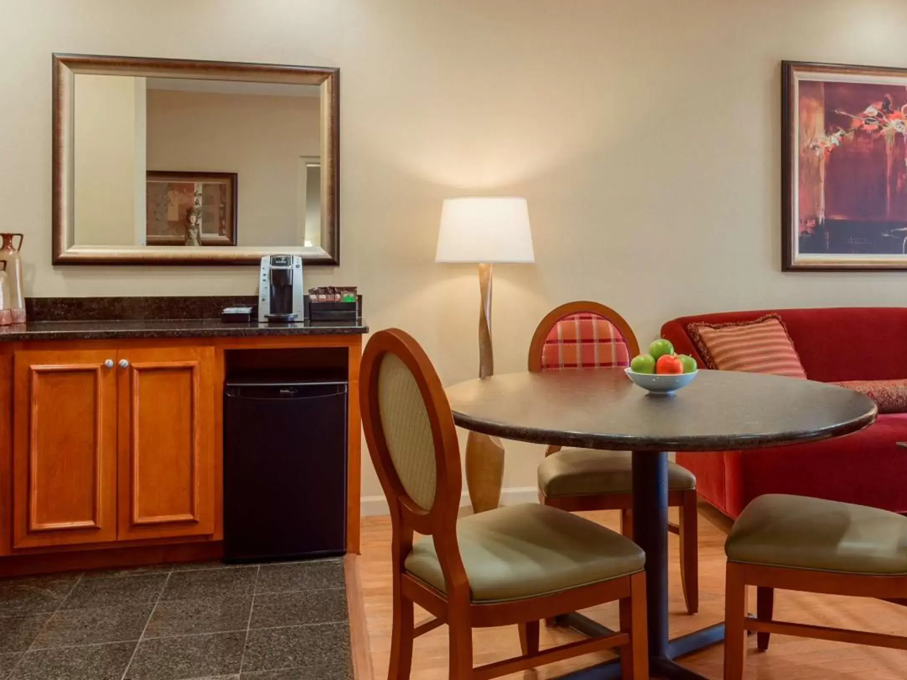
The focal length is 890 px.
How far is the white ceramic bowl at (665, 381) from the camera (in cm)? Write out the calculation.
Edge pixels: (623, 370), (697, 375)
True size ≈ 19.4 cm
Size in the image = √((697 − 623)² + (375 − 370)²) = 74 px
Depth = focal length × true size ÷ size in the image = 890 × 19.4 ÷ 74 = 233.3 cm
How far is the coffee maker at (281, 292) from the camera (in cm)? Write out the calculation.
Edge pixels: (281, 253), (281, 322)
True size ≈ 26.8 cm
Size in the image = 322 − 253 = 69 px
Depth = focal length × true size ÷ size in the image = 890 × 26.8 ÷ 69 = 345.7 cm
